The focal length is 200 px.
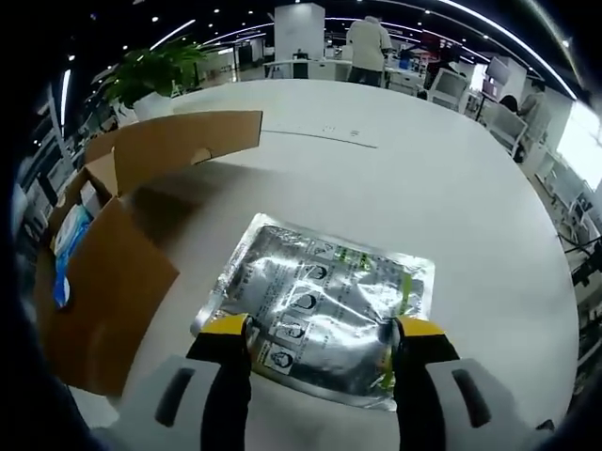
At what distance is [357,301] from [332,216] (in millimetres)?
80

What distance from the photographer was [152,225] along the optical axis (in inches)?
6.72

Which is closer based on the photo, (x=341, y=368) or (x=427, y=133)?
(x=341, y=368)

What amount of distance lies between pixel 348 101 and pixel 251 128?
37.8cm

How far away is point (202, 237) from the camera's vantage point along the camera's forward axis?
0.532ft

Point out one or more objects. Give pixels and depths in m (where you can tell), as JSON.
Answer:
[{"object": "standing person", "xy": [367, 47]}, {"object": "white table", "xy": [451, 188], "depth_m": 0.215}, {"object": "box", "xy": [103, 301]}, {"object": "potted plant", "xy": [155, 69]}, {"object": "silver foil pouch", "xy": [324, 301], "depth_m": 0.128}]

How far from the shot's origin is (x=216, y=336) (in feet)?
0.258

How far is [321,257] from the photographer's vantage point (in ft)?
0.495

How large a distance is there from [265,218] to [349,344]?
125 mm

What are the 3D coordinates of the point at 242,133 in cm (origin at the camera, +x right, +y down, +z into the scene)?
(-7.0, -9.2, 16.4)

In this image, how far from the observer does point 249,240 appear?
0.526 feet

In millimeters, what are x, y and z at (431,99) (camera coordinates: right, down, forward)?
(1213, -1383, 1483)

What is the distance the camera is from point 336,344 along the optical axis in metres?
0.110

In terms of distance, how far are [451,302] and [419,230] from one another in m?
0.074

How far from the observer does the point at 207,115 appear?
0.374 ft

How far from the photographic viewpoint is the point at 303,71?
2.973m

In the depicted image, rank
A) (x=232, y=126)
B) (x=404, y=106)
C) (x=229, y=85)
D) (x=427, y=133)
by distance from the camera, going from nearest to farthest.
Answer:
(x=232, y=126)
(x=427, y=133)
(x=404, y=106)
(x=229, y=85)

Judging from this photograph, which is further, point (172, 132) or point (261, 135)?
point (261, 135)
